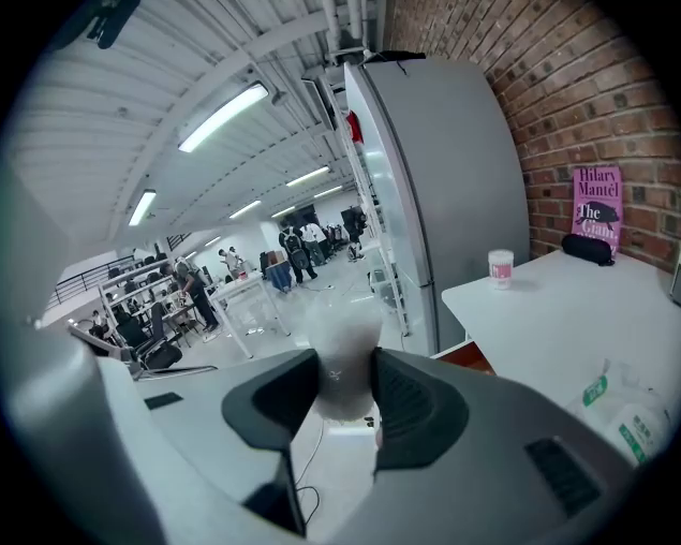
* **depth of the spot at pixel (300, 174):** 370.2 cm
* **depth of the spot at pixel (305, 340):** 162.1 cm
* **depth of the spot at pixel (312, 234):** 372.2 cm
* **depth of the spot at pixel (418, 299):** 59.0 cm
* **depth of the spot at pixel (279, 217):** 399.9 cm
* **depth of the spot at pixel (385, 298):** 130.3 cm
